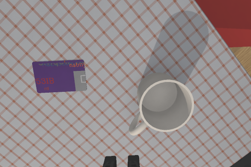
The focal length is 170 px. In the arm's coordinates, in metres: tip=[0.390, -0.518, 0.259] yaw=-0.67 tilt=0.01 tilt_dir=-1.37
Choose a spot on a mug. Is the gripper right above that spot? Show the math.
Mug: at (162, 104)
Going straight down, the gripper lands at: (126, 102)
Gap right in the image ≈ 0.065 m
Gap up in the image ≈ -0.006 m
Image right, in the arm's axes = (cos(yaw), sin(yaw)) = (cos(-0.67), sin(-0.67)) = (0.784, -0.621)
Image up, in the arm's axes = (-sin(yaw), cos(yaw)) = (0.621, 0.784)
Move = gap right × image right + gap up × image up = 0.065 × (0.784, -0.621) + (-0.006) × (0.621, 0.784) = (0.047, -0.045) m
New position = tip + move = (0.390, -0.518) + (0.047, -0.045) = (0.437, -0.563) m
Distance to move = √(0.047² + (-0.045)²) = 0.065 m
Lined up (within 0.02 m)? 0.065 ≥ 0.02, so no
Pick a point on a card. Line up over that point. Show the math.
Card: at (59, 76)
Going straight down, the gripper lands at: (126, 102)
Gap right in the image ≈ -0.112 m
Gap up in the image ≈ 0.050 m
Image right, in the arm's axes = (cos(yaw), sin(yaw)) = (cos(-0.67), sin(-0.67)) = (0.784, -0.621)
Image up, in the arm's axes = (-sin(yaw), cos(yaw)) = (0.621, 0.784)
Move = gap right × image right + gap up × image up = -0.112 × (0.784, -0.621) + 0.050 × (0.621, 0.784) = (-0.057, 0.109) m
New position = tip + move = (0.390, -0.518) + (-0.057, 0.109) = (0.333, -0.409) m
Distance to move = √((-0.057)² + 0.109²) = 0.123 m
Lined up before the move (within 0.02 m)? 0.123 ≥ 0.02, so no
